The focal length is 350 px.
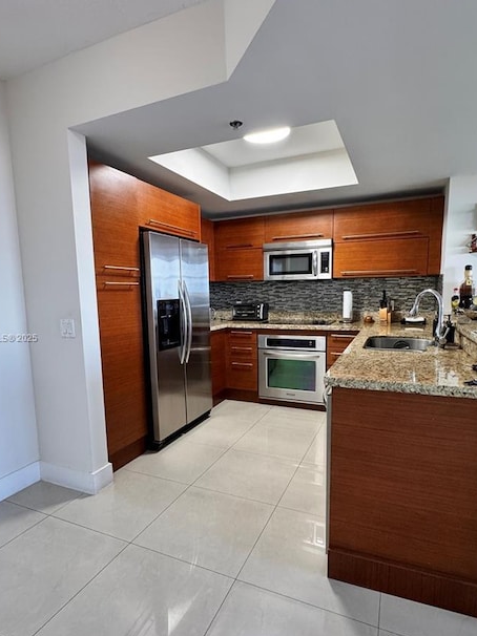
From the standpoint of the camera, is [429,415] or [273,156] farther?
[273,156]

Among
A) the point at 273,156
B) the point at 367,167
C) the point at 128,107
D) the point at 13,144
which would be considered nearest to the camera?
the point at 128,107

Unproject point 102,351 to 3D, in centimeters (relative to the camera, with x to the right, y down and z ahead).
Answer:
(-91, 23, 234)

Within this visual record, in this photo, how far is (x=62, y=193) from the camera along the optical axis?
6.99 feet

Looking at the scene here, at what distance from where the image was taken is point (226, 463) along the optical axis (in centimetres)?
258

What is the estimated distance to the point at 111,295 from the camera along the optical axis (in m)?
2.41

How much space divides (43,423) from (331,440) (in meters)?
1.96

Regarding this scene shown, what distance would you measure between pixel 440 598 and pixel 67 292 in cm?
242

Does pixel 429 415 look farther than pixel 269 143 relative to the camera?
No

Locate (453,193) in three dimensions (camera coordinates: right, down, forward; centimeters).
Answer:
(184, -105, 310)

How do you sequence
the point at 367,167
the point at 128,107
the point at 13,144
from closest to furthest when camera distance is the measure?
the point at 128,107 < the point at 13,144 < the point at 367,167

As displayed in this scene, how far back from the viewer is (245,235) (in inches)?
167

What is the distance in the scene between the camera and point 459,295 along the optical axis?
2.72 m

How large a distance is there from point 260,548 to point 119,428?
1299 millimetres

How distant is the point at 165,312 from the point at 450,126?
2244 mm

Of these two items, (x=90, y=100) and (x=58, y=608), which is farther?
(x=90, y=100)

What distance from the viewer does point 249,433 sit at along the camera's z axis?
10.3 ft

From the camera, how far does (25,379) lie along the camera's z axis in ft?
7.64

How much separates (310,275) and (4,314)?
2.88 meters

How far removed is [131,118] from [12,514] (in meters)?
2.40

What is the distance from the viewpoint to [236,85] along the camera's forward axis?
172 cm

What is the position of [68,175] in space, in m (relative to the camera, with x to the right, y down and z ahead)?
(-0.99, -0.82, 2.10)

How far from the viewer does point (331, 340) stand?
363 centimetres
